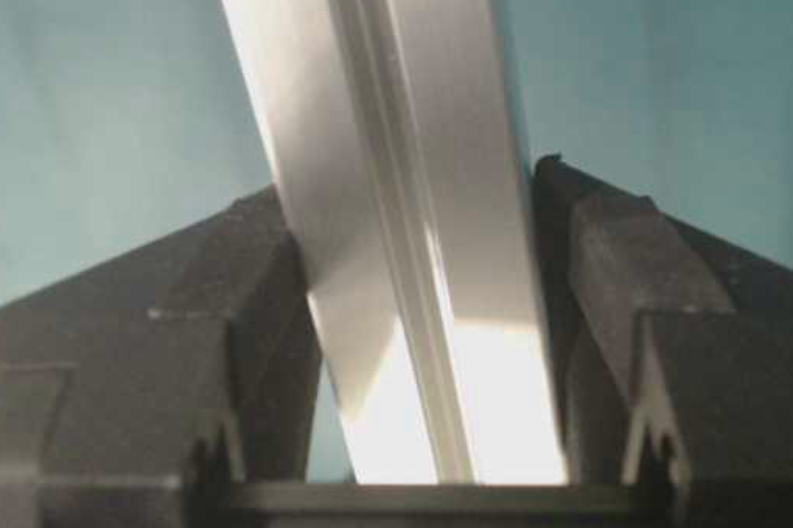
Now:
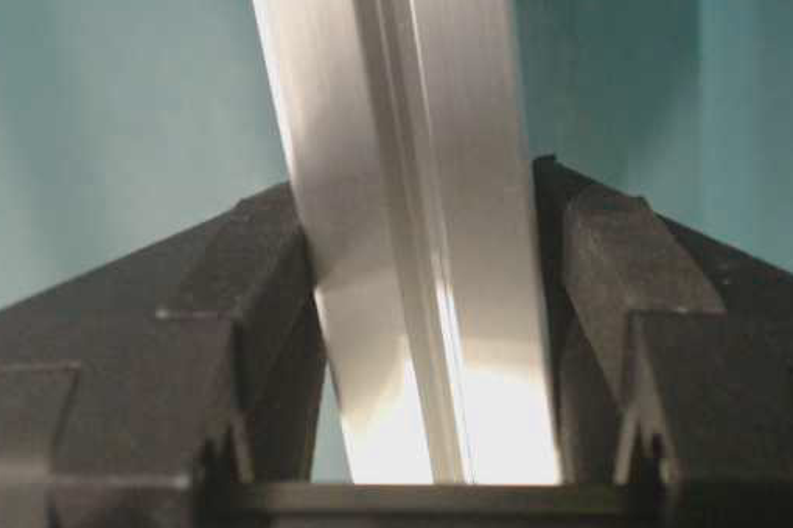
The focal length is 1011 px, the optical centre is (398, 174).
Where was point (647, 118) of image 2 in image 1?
out of view
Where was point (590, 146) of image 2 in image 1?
out of view
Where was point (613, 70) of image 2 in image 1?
out of view
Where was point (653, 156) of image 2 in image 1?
out of view
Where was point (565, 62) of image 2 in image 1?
out of view
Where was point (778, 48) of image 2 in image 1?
out of view
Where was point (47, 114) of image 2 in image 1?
out of view
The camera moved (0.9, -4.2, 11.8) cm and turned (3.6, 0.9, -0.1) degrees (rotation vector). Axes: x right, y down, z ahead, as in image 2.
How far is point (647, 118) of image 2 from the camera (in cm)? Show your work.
Same point in image 1: out of view, so can't triangulate
Depth: about 22.8 cm
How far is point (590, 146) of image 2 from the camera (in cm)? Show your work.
Same point in image 1: out of view, so can't triangulate
Depth: about 23.1 cm
